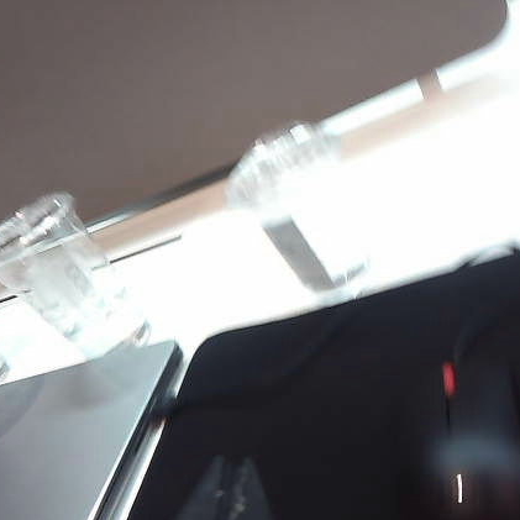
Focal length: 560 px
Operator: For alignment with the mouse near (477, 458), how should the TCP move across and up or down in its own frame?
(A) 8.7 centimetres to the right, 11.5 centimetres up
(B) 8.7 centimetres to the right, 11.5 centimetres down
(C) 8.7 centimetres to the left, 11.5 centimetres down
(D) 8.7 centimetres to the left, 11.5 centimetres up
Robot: B
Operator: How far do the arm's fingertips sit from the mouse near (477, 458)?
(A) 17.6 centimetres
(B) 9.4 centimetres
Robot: A
